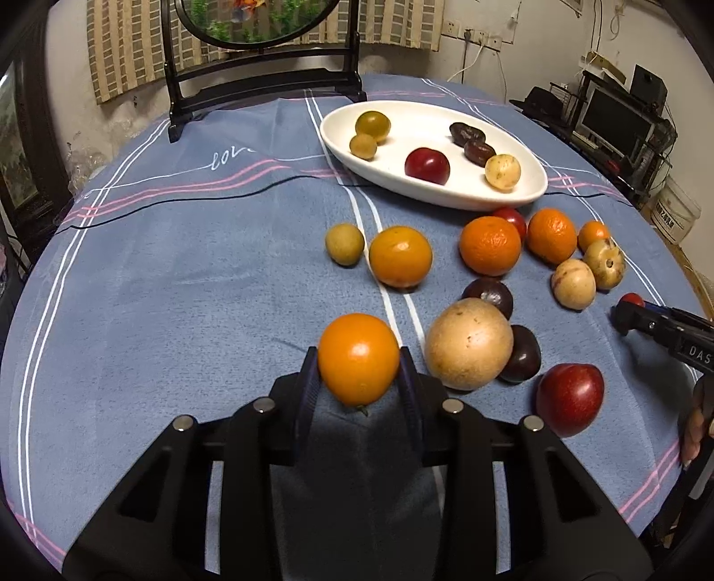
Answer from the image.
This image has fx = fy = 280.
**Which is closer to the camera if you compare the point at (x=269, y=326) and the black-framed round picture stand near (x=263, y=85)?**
point at (x=269, y=326)

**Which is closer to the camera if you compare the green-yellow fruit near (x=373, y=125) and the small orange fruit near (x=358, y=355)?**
small orange fruit

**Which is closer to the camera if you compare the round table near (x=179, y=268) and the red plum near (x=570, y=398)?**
red plum

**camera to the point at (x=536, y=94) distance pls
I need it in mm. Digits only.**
856

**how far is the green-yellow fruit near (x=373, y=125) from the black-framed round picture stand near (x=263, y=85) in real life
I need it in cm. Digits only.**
30

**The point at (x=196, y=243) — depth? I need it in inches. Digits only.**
7

